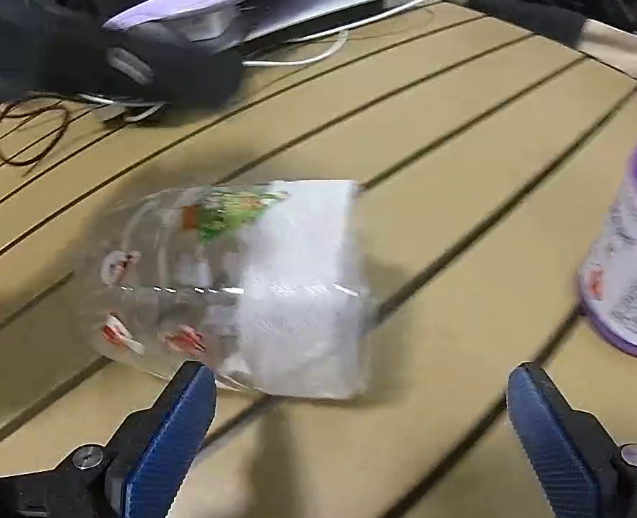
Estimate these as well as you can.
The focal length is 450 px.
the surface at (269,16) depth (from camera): 33.9 centimeters
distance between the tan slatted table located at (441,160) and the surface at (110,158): 20.6 centimeters
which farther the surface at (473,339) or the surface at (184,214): The surface at (473,339)
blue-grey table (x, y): Not found
